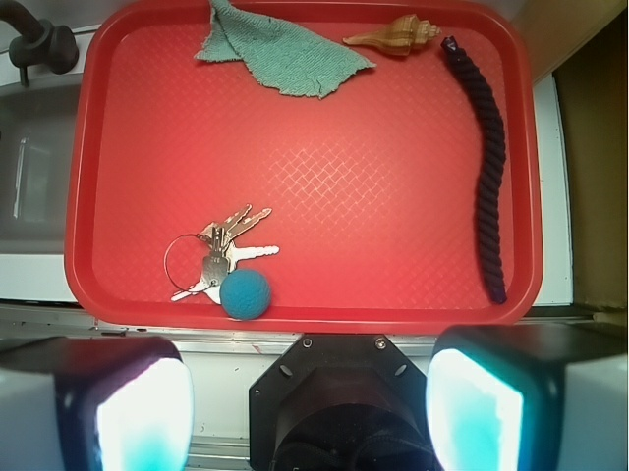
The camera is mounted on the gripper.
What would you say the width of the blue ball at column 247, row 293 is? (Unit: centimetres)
Close to 4.3 centimetres.
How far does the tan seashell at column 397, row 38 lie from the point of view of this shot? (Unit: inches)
It's roughly 11.8 inches from the lens.
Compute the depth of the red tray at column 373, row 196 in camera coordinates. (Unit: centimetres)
The depth is 30.2 centimetres.
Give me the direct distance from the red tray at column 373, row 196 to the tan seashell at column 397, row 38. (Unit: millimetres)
Around 155 millimetres.
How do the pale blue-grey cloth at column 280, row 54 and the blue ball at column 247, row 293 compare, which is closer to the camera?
The blue ball, I think.
